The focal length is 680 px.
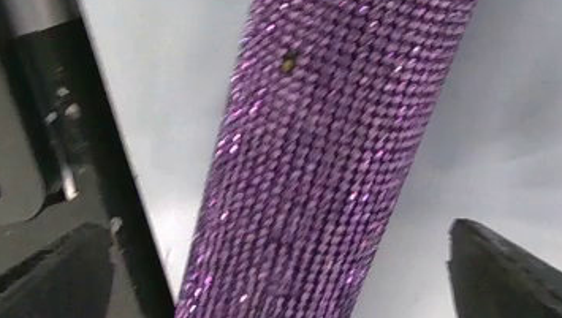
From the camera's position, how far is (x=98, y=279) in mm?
137

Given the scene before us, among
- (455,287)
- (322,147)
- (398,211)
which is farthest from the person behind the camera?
(398,211)

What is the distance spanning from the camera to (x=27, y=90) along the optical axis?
162 mm

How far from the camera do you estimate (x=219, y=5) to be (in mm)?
155

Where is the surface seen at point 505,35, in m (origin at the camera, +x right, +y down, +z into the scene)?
(0.050, -0.027, 0.151)

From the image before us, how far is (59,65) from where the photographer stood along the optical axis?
16.2cm

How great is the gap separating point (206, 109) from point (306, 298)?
0.177 ft

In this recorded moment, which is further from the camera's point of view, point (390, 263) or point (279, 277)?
point (390, 263)

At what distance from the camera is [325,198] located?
12.6cm

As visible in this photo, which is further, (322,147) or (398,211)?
(398,211)

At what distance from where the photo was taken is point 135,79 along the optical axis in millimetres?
163

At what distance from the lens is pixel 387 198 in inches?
5.21

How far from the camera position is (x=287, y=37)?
118mm

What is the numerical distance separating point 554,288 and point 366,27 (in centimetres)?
5.1

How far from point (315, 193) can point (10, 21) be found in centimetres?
8.6

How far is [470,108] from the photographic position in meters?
0.157

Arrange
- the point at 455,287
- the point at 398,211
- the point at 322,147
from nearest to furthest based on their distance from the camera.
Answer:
the point at 322,147
the point at 455,287
the point at 398,211

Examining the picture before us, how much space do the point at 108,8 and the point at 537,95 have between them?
10.1cm

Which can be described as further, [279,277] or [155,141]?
[155,141]

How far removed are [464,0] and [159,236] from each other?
98 mm

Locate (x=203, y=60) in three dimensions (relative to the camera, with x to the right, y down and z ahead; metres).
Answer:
(-0.018, -0.023, 0.160)

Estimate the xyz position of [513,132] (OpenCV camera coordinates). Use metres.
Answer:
(0.054, -0.006, 0.157)
